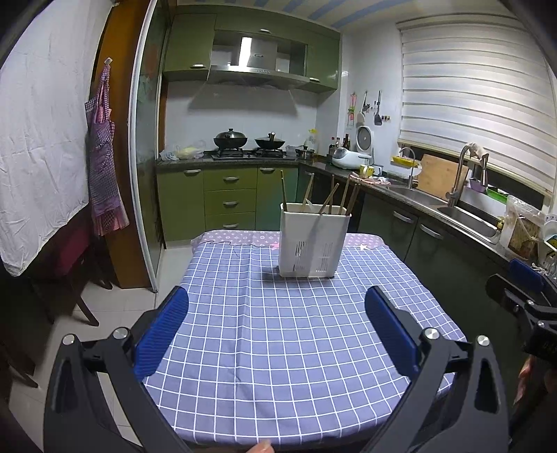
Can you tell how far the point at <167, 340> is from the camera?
Depth: 8.3cm.
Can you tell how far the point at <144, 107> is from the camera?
Depth: 111.1cm.
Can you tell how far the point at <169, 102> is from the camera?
Depth: 173.0cm.
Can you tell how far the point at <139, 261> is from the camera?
Depth: 124.1cm.
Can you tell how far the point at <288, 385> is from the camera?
Depth: 24.4cm.
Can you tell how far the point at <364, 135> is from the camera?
Depth: 169.9cm.
